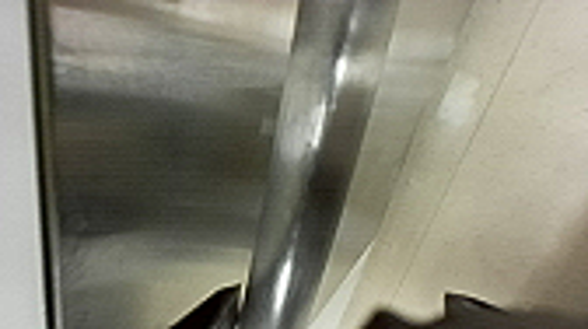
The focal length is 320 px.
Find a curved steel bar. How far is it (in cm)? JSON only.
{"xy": [344, 26], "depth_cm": 9.1}
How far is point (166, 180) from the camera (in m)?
0.150
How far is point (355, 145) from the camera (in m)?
0.110
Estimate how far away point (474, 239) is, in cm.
73.4
